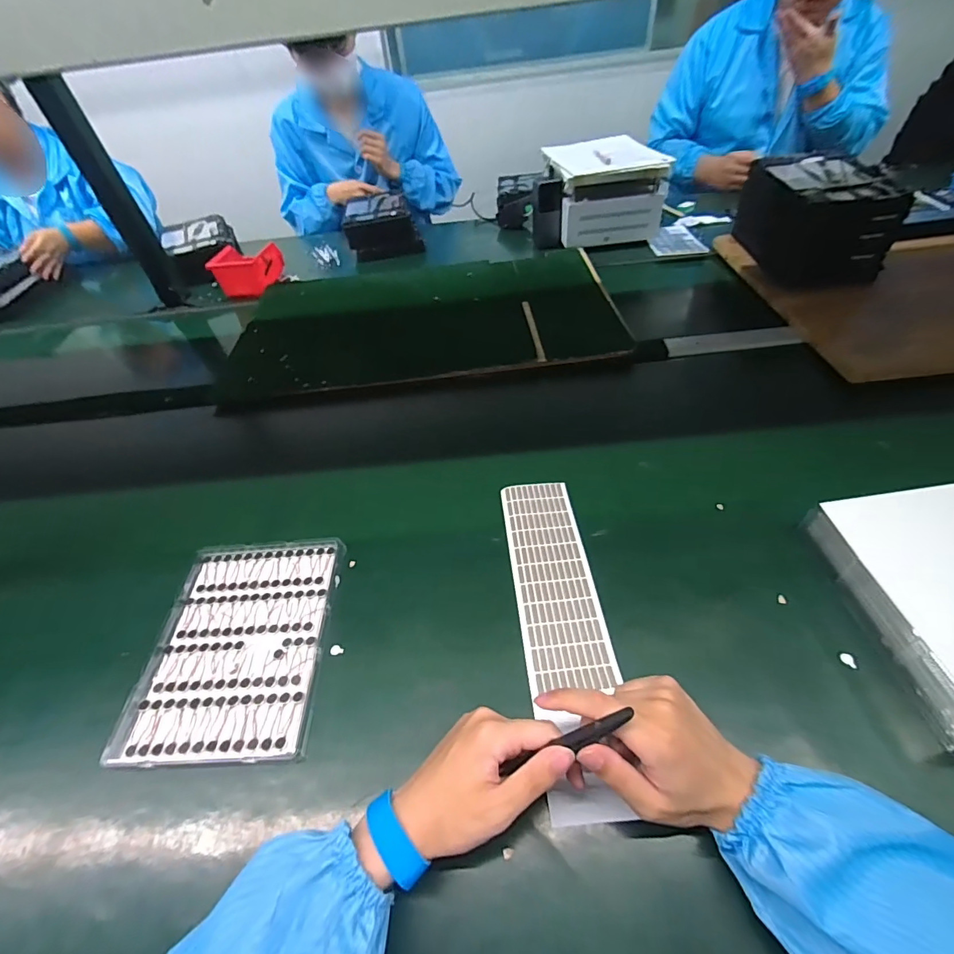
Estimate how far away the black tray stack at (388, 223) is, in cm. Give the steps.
Edge pixels: (345, 237), (413, 219)
Real size ≈ 17.1 cm
Size in the image = sqrt((413 - 345)^2 + (237 - 219)^2) = 70 px
Focal length ≈ 450 px
Distance from the camera = focal length * real size / size in the image = 450 * 17.1 / 70 = 109.9 cm
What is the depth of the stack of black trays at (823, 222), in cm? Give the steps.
Edge pixels: (733, 217), (906, 217)
Real size ≈ 31.0 cm
Size in the image = 906 - 733 = 173 px
Distance from the camera = focal length * real size / size in the image = 450 * 31.0 / 173 = 80.6 cm
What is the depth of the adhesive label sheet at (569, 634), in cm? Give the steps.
Edge pixels: (545, 483), (595, 824)
Real size ≈ 33.6 cm
Size in the image = sqrt((595 - 545)^2 + (824 - 483)^2) = 345 px
Distance from the camera = focal length * real size / size in the image = 450 * 33.6 / 345 = 43.8 cm
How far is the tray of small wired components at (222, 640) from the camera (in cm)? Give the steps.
Edge pixels: (102, 764), (340, 541)
Real size ≈ 32.3 cm
Size in the image = sqrt((340 - 102)^2 + (764 - 541)^2) = 326 px
Distance from the camera = focal length * real size / size in the image = 450 * 32.3 / 326 = 44.6 cm
